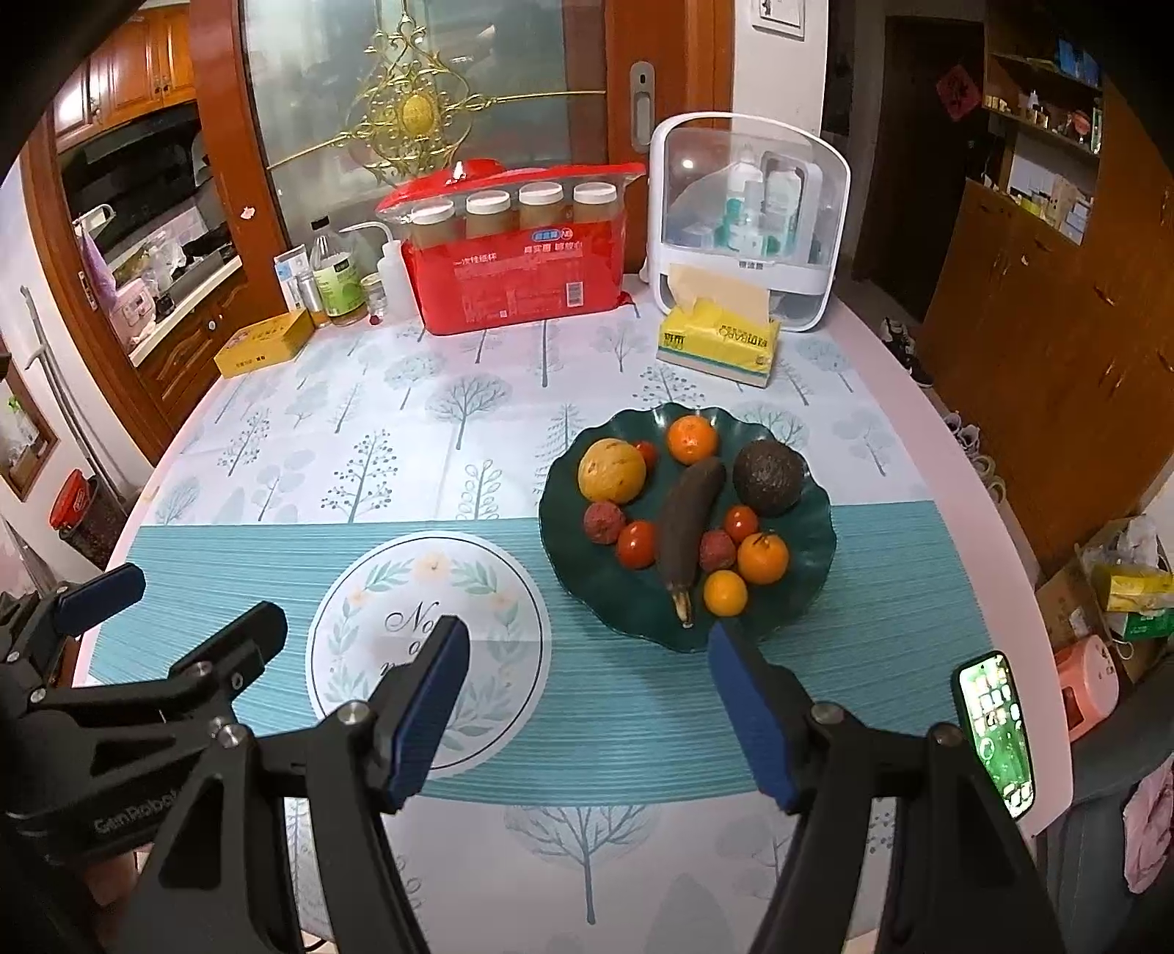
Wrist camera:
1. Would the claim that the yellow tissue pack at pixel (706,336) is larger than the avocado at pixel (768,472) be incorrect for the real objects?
No.
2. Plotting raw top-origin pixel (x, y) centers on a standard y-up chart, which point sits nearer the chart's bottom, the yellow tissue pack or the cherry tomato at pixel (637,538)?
The yellow tissue pack.
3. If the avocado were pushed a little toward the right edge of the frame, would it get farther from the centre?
Yes.
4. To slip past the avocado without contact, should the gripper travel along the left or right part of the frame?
Left.
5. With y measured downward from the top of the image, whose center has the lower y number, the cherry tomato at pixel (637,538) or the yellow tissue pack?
The yellow tissue pack.
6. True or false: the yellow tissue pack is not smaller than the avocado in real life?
True.
